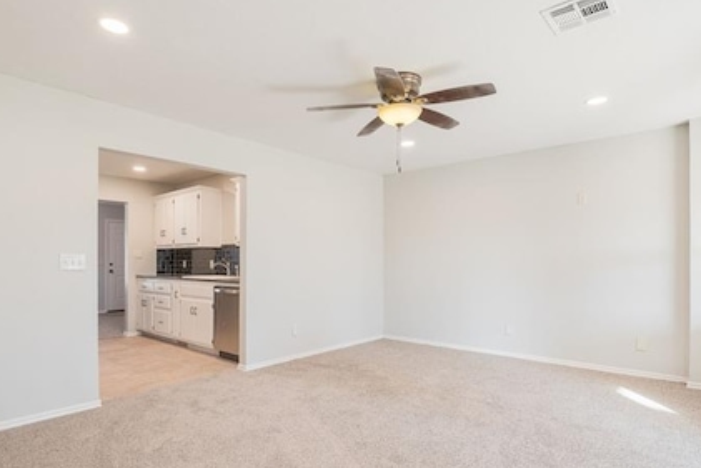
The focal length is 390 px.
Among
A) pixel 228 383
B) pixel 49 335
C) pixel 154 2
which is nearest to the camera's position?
pixel 154 2

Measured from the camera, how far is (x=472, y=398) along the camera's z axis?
10.3ft

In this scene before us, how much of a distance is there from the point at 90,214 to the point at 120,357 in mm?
2366

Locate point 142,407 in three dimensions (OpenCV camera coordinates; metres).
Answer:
(-1.63, 1.36, 2.95)

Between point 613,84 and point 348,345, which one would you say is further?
point 348,345

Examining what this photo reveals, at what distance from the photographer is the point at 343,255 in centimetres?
524

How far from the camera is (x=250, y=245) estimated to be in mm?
4126

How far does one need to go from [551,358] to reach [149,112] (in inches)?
187

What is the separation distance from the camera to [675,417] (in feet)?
9.05

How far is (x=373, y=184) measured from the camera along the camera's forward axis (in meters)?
5.80

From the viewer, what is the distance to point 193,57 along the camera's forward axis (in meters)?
2.47

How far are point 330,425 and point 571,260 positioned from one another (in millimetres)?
3209

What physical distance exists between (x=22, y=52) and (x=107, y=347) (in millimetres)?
3963

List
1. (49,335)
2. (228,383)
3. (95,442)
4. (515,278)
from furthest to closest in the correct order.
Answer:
1. (515,278)
2. (228,383)
3. (49,335)
4. (95,442)

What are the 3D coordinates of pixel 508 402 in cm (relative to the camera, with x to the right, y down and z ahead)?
(128, 138, 308)

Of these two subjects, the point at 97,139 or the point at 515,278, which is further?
the point at 515,278

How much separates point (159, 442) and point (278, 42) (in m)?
2.53

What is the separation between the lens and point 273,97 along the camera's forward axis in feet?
9.98

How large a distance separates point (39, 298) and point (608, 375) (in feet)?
16.4

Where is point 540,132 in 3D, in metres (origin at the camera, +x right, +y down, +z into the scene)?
(1.88, -0.98, 3.94)

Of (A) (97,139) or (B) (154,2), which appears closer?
(B) (154,2)

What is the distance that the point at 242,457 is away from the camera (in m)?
2.18

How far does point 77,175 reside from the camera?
2.99 metres
